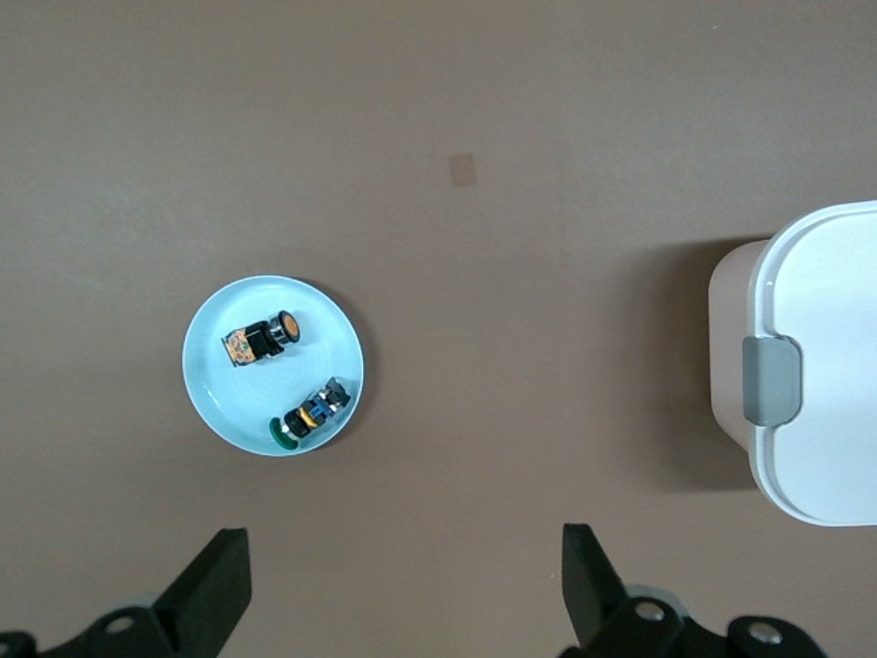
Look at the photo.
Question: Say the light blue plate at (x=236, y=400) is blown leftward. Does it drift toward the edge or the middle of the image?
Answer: the edge

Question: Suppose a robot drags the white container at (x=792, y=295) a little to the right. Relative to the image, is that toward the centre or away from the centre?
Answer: away from the centre

